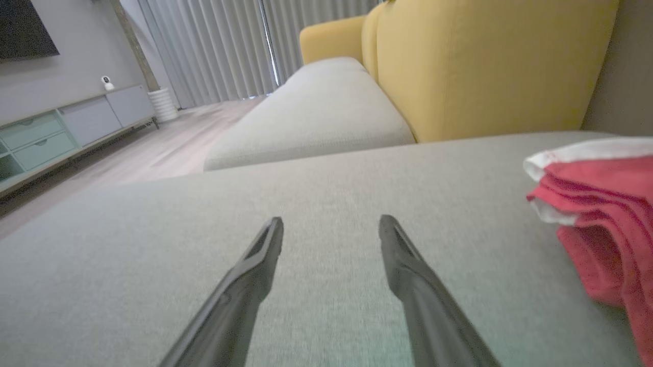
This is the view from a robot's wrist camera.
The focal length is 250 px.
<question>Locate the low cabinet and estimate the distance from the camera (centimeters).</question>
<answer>x=66, y=127, 184 centimeters</answer>
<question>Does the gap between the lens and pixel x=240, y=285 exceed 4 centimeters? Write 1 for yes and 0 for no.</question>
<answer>1</answer>
